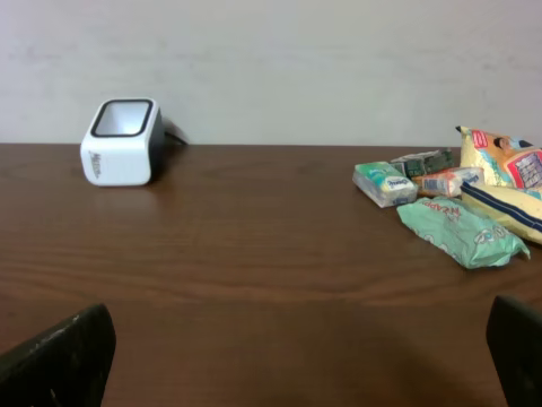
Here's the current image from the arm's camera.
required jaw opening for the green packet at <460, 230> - 4.9 cm
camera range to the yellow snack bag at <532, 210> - 35.3 cm
